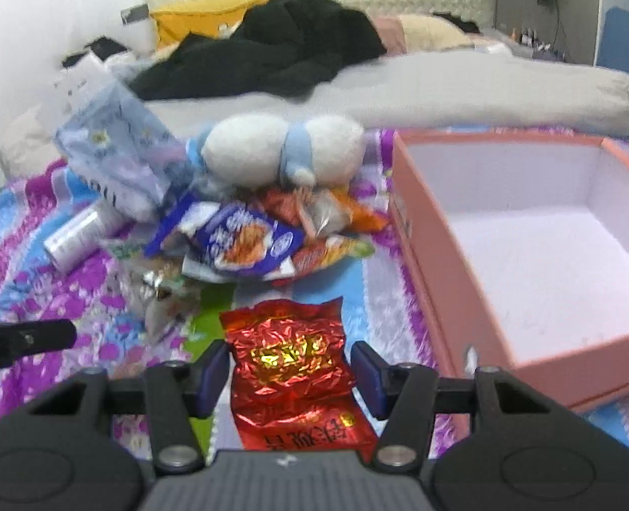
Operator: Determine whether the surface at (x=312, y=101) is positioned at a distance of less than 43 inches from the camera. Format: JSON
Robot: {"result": true}
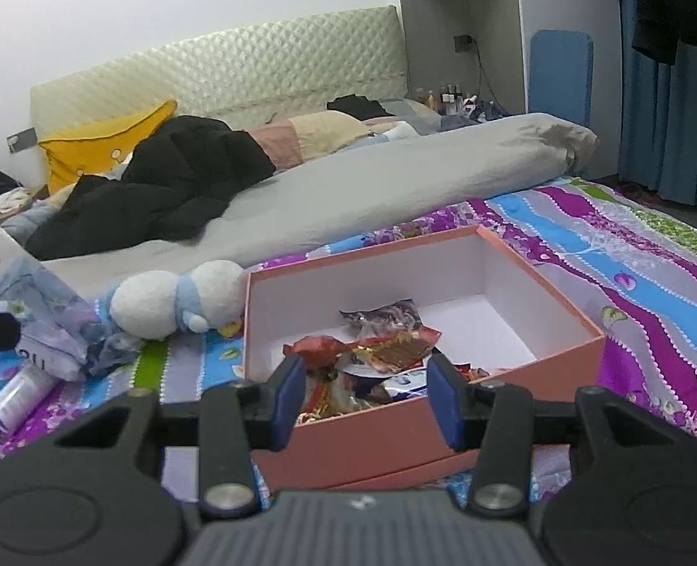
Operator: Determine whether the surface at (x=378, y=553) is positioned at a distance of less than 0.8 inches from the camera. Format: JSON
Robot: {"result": false}
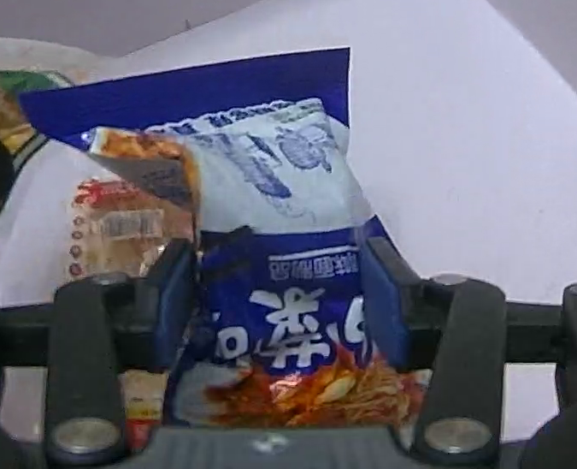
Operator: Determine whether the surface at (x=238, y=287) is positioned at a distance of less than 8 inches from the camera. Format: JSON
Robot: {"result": true}
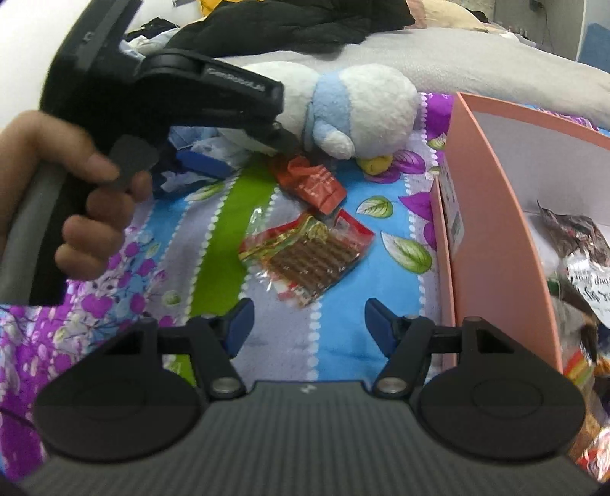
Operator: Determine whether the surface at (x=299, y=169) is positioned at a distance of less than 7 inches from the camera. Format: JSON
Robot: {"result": false}
